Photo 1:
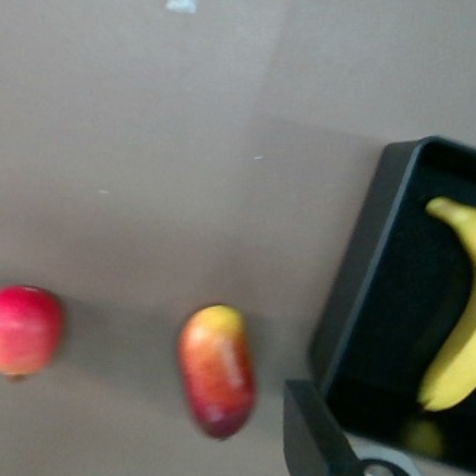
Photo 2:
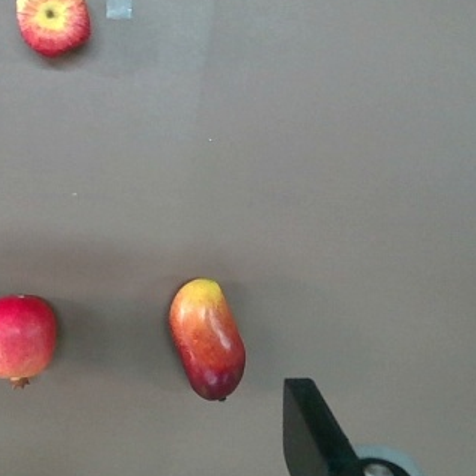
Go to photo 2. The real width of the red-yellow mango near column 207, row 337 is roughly 6.4 centimeters.
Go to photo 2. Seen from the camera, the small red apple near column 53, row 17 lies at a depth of 50.4 centimeters.
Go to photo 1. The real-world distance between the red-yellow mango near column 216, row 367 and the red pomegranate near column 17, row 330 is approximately 17.5 centimeters.
